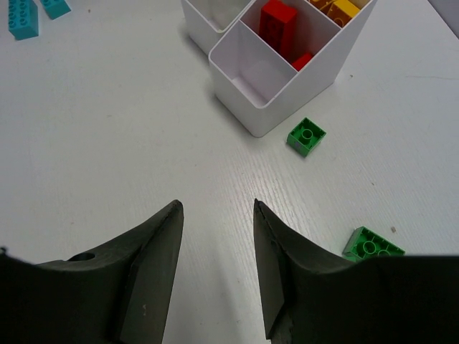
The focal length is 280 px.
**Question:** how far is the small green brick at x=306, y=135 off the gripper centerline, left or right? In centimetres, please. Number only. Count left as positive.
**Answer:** -9.9

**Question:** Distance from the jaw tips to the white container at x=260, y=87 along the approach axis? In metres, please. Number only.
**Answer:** 0.231

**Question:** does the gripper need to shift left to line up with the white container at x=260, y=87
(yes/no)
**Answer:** no

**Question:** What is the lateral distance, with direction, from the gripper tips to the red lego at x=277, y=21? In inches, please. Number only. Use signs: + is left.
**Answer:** -2.1

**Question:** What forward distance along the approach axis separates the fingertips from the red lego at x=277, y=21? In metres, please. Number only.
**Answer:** 0.215

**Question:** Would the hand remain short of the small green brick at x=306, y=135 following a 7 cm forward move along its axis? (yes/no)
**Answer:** yes

